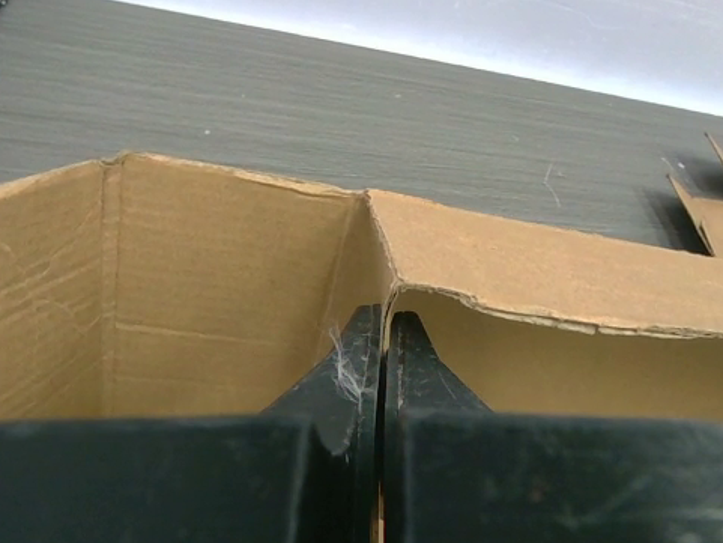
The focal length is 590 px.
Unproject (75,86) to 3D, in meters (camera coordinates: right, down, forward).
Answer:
(-0.198, -0.128, 0.411)

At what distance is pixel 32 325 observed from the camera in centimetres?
16.3

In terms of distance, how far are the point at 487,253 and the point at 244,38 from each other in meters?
0.428

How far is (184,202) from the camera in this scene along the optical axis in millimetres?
171

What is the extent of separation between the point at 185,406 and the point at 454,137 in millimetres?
345

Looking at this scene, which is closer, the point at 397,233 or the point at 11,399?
the point at 397,233

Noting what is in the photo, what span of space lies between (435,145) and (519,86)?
159 mm

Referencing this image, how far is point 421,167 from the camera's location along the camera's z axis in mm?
447

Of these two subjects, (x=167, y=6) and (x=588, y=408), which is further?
(x=167, y=6)

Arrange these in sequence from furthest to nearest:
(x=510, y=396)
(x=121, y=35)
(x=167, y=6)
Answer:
(x=167, y=6) > (x=121, y=35) > (x=510, y=396)

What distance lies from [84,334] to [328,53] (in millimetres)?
401

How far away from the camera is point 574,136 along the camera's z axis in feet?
1.746

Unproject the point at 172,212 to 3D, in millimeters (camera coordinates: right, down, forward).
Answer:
(-55, -17, 173)

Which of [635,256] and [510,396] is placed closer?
[635,256]

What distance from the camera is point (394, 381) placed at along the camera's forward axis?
9.8 cm

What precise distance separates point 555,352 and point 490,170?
30.6 cm

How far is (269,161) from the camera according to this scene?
41.0 centimetres

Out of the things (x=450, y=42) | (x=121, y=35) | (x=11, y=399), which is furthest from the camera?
(x=450, y=42)

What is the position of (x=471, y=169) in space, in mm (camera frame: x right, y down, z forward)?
(87, -81, 460)

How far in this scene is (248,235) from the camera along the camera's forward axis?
7.00 inches

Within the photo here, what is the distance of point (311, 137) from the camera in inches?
17.20

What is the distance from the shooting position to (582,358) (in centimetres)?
18.3

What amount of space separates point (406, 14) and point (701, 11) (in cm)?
30.5
